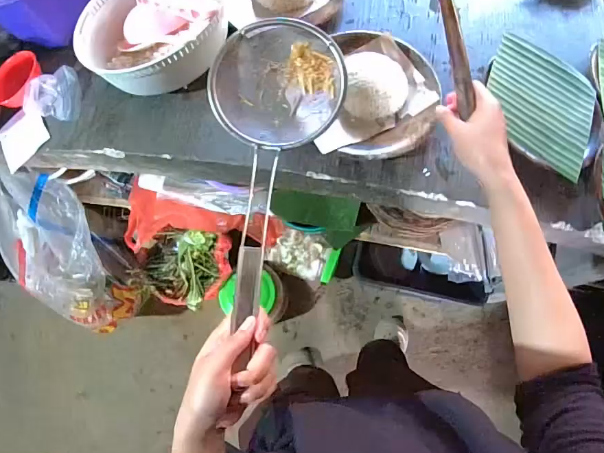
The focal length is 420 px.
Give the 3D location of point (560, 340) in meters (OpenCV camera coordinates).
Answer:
(0.240, 0.098, 0.326)

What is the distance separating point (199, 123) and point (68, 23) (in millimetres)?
323

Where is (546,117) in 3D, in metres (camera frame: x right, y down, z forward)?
(0.320, -0.156, 0.478)

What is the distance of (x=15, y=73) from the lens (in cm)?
58.0

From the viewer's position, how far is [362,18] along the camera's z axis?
0.564 meters

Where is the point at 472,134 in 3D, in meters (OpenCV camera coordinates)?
(0.168, -0.096, 0.390)

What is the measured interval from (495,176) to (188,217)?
0.752m

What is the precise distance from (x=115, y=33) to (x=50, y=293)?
745 mm

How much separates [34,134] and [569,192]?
0.779m

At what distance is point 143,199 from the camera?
0.935m

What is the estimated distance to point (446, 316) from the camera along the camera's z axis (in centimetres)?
137.2

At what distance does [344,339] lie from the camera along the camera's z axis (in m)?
1.354

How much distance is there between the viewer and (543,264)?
35.2 cm

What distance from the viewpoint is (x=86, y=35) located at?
1.583 ft

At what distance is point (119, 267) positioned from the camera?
3.895 ft

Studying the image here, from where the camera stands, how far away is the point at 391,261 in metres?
1.318
